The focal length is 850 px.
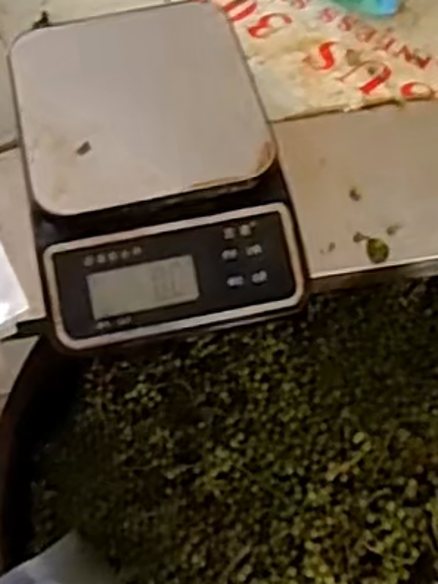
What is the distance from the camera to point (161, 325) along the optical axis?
487 millimetres

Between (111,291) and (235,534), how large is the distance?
6.54 inches

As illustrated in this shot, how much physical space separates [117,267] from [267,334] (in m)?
0.124

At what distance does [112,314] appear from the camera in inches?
19.05

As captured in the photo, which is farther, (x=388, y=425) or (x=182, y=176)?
(x=388, y=425)

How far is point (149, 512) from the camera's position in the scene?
55.1cm

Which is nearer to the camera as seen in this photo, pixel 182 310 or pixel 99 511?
pixel 182 310

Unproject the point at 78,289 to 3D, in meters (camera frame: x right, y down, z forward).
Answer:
(-0.080, -0.001, 0.483)

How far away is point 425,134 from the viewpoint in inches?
22.40

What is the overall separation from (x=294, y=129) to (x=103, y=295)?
7.07 inches

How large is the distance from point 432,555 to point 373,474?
1.98 inches

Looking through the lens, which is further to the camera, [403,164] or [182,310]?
[403,164]

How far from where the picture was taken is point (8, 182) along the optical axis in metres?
0.543

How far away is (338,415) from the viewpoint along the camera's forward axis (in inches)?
21.29

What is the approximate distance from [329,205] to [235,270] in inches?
3.43

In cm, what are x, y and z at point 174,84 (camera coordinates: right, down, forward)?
(-2.7, -12.9, 51.4)

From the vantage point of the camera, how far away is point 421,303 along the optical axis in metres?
0.613

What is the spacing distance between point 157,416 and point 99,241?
0.448ft

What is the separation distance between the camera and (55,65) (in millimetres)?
509

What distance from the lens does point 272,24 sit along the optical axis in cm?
60.1

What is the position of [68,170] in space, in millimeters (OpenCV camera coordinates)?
(-87, -70, 483)
